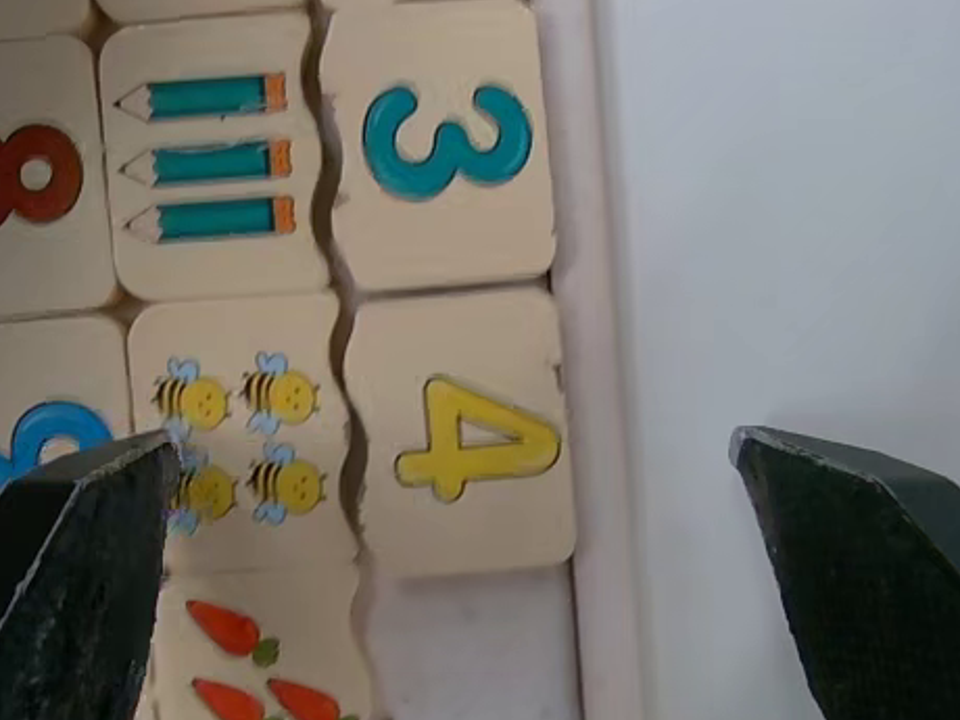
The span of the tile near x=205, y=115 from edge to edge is 2.7 centimetres.
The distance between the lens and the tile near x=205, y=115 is 10.3 centimetres.
